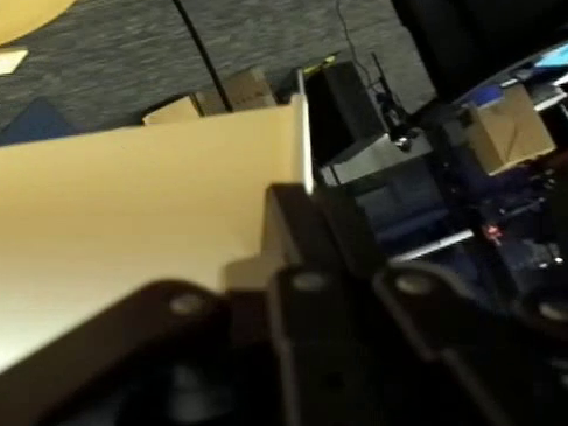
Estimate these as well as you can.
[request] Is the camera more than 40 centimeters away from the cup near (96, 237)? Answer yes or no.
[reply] No
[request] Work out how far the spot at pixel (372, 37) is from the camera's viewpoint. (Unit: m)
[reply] 3.997 meters
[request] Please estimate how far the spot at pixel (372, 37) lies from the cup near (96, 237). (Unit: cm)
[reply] 393.7 centimeters
